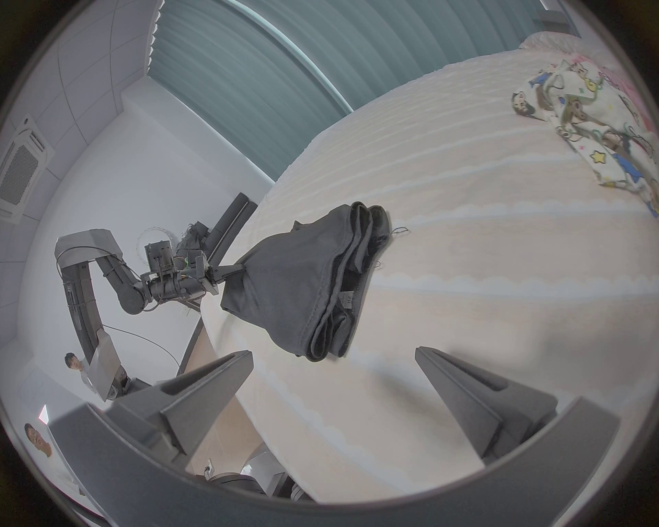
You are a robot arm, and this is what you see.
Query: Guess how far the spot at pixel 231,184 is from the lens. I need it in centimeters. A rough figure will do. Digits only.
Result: 211
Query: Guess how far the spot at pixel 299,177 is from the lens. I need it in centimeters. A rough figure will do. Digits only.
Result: 69
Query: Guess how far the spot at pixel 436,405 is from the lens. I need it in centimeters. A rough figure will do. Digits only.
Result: 9
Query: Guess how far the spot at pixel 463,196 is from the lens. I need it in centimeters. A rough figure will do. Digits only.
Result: 16
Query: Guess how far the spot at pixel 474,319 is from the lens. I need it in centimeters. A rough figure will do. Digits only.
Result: 10
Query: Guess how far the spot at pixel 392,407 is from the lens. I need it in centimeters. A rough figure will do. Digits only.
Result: 10
